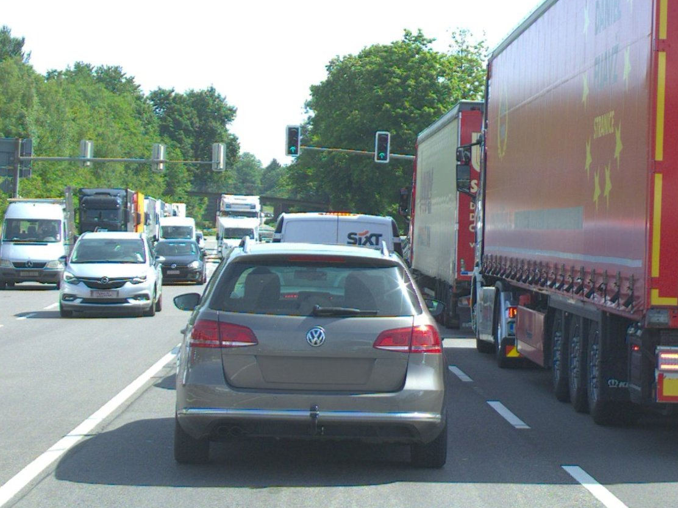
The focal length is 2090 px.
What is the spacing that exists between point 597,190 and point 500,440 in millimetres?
3302

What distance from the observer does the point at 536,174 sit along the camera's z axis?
23719 millimetres

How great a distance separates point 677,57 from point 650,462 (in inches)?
110

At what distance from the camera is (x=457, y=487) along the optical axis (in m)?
12.8

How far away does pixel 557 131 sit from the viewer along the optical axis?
21.3 m

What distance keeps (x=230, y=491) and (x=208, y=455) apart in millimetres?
1288

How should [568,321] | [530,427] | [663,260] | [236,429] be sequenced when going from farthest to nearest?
1. [568,321]
2. [530,427]
3. [663,260]
4. [236,429]

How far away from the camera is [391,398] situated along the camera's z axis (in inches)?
501

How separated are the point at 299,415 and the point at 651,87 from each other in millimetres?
4133

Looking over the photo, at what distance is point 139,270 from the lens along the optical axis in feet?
132

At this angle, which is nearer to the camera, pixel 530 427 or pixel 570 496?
pixel 570 496

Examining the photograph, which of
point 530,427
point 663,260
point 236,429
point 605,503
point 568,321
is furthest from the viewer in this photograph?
point 568,321

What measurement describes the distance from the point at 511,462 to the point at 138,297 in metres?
26.6

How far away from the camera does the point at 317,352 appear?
1273 centimetres

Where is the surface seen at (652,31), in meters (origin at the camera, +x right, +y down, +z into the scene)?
(2.28, -1.60, 15.15)

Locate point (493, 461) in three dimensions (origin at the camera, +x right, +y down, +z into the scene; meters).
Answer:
(1.06, 1.42, 14.33)

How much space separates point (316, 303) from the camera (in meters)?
12.8

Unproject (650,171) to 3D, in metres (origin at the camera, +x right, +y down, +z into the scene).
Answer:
(2.23, -0.59, 14.91)

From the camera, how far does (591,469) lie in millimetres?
13916

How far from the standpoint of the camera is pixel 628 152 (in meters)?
16.3

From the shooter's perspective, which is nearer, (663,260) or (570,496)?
(570,496)

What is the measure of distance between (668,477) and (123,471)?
3.58 meters

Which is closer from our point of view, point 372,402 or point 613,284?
point 372,402
